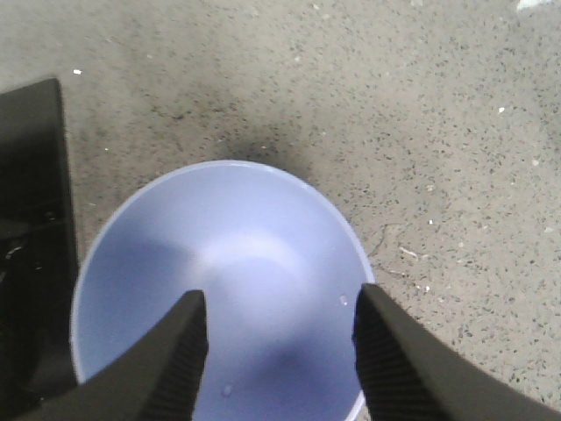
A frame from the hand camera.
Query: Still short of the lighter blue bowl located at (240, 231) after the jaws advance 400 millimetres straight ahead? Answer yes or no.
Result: No
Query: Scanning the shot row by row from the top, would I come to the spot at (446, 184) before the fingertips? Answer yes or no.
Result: Yes
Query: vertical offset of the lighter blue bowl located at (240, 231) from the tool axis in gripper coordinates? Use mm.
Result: Down 45 millimetres
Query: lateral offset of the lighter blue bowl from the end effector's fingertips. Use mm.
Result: Left 26 millimetres
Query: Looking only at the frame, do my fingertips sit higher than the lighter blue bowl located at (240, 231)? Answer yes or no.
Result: No
